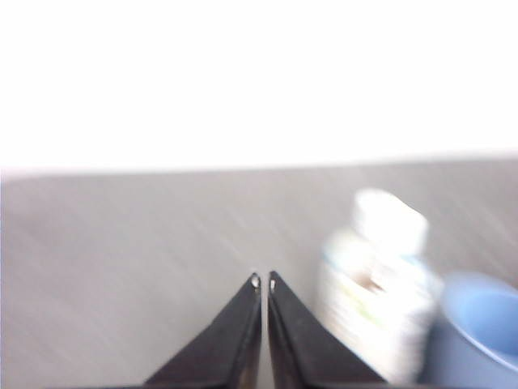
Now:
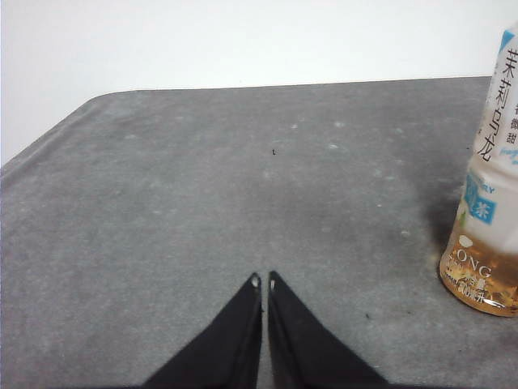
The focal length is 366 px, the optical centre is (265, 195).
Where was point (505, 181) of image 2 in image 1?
hidden
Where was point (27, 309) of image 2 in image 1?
out of view
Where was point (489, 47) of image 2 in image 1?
[357, 126]
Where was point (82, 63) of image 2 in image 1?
out of view
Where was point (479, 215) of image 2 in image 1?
hidden
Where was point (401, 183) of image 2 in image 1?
hidden
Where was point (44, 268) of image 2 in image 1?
out of view
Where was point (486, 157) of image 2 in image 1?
hidden
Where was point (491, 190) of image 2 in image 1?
hidden
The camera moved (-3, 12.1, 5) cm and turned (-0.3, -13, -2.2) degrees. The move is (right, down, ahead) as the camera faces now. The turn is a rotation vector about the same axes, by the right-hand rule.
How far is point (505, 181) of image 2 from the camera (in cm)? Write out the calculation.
Match in image 1: hidden, so can't triangulate
Depth by eye ≈ 20.1 cm
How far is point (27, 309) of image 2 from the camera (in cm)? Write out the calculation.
Match in image 1: out of view, so can't triangulate
Depth by eye ≈ 27.4 cm
